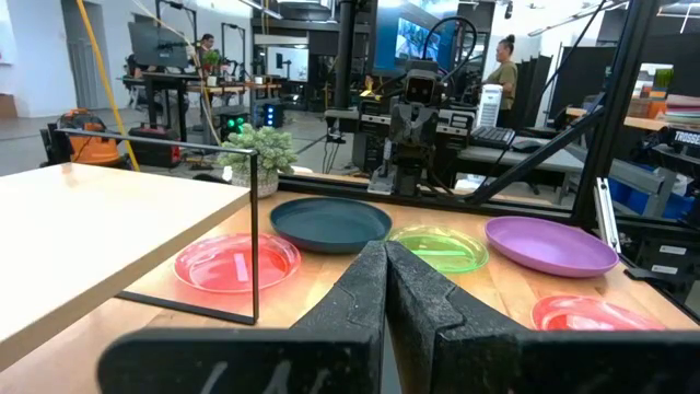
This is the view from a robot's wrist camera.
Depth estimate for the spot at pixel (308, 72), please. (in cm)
452.5 cm
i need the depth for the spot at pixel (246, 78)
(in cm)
437.0 cm
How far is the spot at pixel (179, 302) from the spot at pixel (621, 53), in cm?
81.6 cm
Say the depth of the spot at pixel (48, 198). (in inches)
10.1 in
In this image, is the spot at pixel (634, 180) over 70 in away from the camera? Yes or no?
yes
